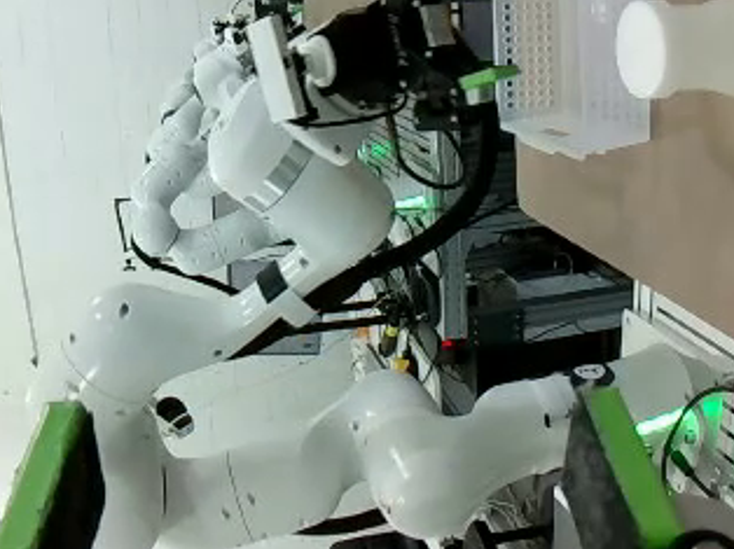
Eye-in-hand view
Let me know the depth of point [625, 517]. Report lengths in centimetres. 11.1 centimetres
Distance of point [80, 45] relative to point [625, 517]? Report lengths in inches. 189.3 inches
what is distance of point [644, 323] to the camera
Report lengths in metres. 1.048 metres
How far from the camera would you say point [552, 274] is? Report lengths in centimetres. 239.4 centimetres
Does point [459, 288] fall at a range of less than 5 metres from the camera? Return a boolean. true
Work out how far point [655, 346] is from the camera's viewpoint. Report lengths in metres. 1.004 metres
